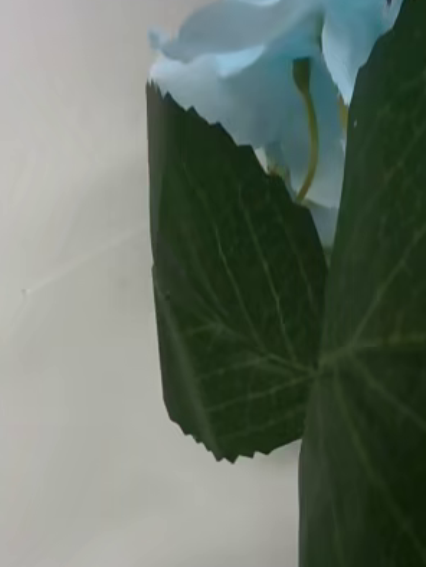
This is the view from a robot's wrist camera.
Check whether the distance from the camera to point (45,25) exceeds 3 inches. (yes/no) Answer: Yes
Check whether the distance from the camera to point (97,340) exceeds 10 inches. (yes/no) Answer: No
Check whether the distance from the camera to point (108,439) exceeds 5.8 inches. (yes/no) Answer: Yes
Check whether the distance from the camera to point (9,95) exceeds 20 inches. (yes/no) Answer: No
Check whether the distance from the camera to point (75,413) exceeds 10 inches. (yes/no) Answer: No
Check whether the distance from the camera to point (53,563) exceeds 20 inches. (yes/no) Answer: No
